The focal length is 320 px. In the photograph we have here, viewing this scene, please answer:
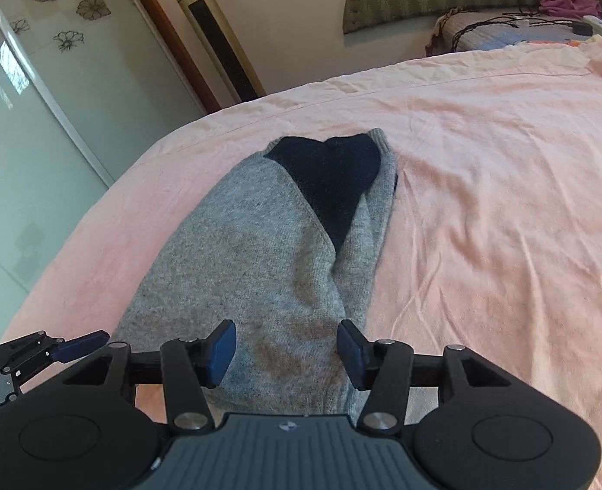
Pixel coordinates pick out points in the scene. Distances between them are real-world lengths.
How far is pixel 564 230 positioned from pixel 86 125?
1206mm

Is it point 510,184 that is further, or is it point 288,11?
point 288,11

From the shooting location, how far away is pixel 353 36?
3.648ft

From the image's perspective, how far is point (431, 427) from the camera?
0.053 meters

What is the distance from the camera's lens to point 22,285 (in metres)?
0.625

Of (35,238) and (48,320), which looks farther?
(35,238)

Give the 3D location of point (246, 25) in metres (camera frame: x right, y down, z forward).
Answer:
(-0.229, -0.963, 1.160)

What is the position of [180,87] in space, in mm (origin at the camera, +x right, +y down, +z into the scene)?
(-574, -766, 1346)

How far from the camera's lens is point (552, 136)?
222 mm

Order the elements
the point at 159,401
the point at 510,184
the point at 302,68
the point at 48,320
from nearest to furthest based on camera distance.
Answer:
the point at 159,401 < the point at 510,184 < the point at 48,320 < the point at 302,68

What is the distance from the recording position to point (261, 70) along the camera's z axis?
1310mm

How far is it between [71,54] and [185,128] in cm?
66.7

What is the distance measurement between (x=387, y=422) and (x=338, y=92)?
532 millimetres

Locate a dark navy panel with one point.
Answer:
(330, 178)

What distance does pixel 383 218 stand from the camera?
22.9 cm

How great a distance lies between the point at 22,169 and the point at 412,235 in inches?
38.80

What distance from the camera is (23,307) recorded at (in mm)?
444

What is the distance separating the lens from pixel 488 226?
19.5cm
